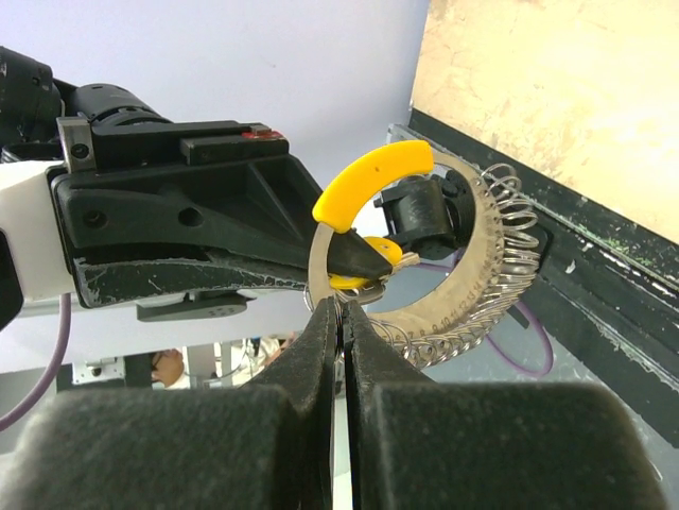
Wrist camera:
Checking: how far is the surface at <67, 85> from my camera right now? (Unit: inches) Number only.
9.0
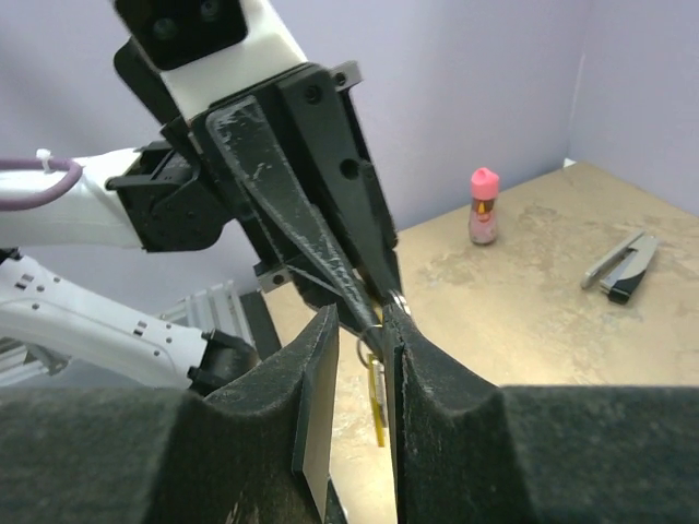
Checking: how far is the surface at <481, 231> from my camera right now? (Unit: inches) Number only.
28.3
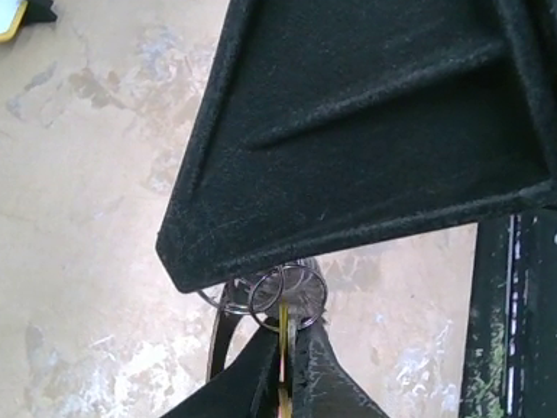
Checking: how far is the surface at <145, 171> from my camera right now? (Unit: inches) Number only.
20.6
